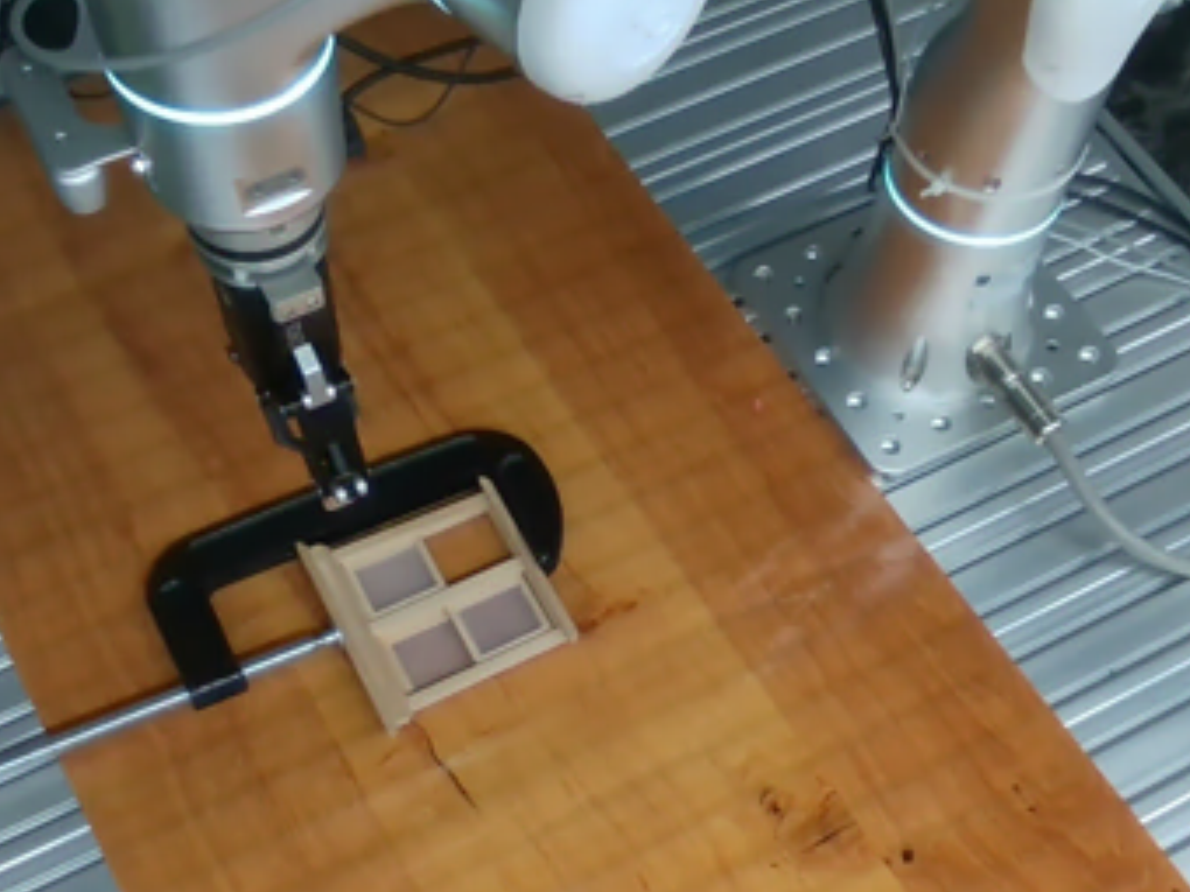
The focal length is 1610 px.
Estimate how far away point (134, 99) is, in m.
0.688
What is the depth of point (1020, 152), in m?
1.009
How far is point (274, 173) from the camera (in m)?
0.720
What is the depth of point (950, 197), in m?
1.057
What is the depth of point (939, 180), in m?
1.051
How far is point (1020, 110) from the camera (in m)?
0.979
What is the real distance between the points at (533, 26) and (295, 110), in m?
0.129
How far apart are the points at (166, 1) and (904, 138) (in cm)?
58.2
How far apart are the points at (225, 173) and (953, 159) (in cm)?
51.9
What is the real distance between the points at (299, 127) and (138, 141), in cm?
7.4
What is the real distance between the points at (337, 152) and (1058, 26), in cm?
42.7
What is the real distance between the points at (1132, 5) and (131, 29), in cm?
57.6
